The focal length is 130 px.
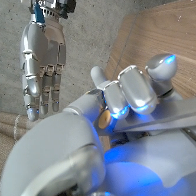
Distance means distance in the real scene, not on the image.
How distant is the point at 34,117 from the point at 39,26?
16.3cm

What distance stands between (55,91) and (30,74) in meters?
0.127

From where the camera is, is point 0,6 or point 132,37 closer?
point 132,37

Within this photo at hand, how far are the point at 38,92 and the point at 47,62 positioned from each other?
101 mm

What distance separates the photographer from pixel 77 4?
0.713 m

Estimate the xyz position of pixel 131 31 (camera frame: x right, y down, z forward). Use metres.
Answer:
(0.143, -0.252, 0.535)

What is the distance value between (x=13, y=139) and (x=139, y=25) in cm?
77.6

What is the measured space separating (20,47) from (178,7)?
0.330 meters

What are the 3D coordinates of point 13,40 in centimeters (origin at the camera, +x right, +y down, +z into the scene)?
(-41.4, -26.4, 76.3)

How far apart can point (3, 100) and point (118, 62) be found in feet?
2.349

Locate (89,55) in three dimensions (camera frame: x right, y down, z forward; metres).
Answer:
(-0.040, -0.230, 0.812)

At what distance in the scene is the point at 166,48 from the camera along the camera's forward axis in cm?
27.8

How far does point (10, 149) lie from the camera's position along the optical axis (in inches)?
27.54

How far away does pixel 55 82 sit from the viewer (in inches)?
14.09

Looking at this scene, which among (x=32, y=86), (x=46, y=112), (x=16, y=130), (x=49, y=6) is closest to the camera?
(x=32, y=86)

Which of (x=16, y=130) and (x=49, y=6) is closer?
(x=49, y=6)

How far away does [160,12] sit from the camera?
345mm

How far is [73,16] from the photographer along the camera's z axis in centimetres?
73.4

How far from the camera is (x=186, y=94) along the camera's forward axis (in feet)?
0.629

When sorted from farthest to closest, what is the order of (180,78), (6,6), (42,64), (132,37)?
(6,6) → (132,37) → (42,64) → (180,78)

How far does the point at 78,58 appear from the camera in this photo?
814 mm

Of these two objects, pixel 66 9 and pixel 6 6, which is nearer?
pixel 66 9

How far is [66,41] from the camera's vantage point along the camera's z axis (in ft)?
2.544
